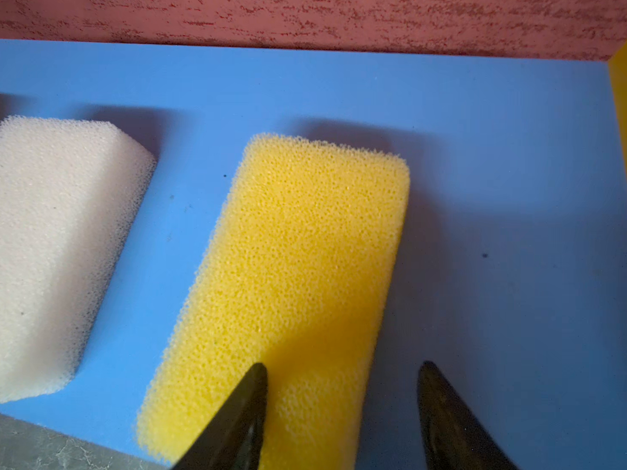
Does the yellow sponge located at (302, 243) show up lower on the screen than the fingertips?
no
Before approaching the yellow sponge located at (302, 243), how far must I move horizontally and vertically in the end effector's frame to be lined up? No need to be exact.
left: 1 centimeter; up: 3 centimeters
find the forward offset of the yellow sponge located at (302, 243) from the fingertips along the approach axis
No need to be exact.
around 3 centimeters
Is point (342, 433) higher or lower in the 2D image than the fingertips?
lower
